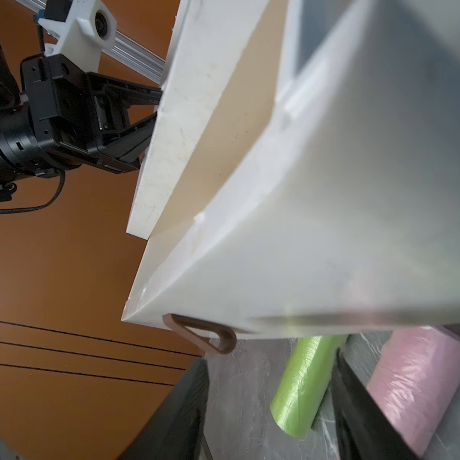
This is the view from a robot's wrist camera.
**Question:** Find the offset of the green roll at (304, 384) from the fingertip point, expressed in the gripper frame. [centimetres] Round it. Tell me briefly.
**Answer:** Should be 4 cm right, 18 cm down and 11 cm forward.

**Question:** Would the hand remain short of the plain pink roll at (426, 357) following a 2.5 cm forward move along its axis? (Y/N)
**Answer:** Y

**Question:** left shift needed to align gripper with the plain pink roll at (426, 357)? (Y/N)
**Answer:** N

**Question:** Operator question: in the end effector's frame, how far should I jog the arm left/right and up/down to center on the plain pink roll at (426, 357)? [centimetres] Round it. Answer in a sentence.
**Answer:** The sideways and vertical offset from the gripper's axis to the plain pink roll at (426, 357) is 11 cm right and 7 cm down.

